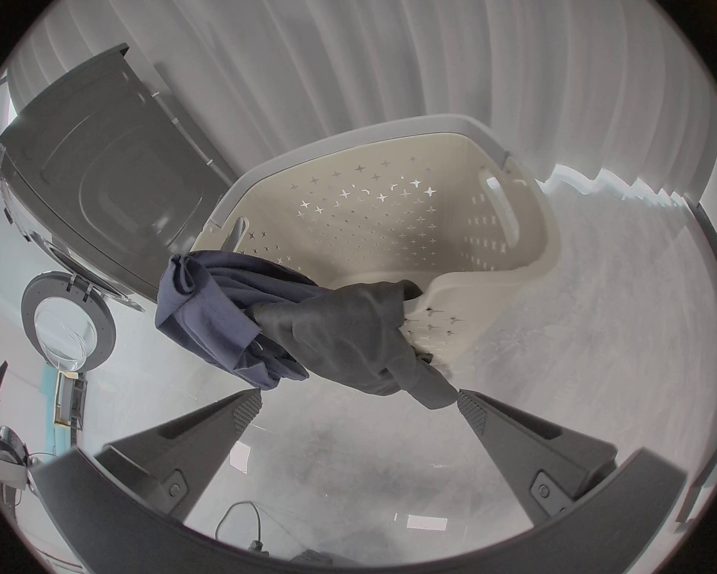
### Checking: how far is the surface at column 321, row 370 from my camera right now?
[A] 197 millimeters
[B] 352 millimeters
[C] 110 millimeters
[A] 197 millimeters

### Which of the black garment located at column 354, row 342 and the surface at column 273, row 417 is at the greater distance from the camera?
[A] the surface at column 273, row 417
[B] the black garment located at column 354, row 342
[A] the surface at column 273, row 417

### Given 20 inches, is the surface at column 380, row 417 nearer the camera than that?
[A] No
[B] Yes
[B] Yes

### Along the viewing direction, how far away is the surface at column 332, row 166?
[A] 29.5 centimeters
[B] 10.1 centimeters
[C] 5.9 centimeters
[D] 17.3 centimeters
[A] 29.5 centimeters

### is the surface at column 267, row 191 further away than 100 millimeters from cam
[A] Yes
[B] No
[A] Yes

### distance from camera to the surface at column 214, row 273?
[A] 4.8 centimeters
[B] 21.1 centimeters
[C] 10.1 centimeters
[B] 21.1 centimeters

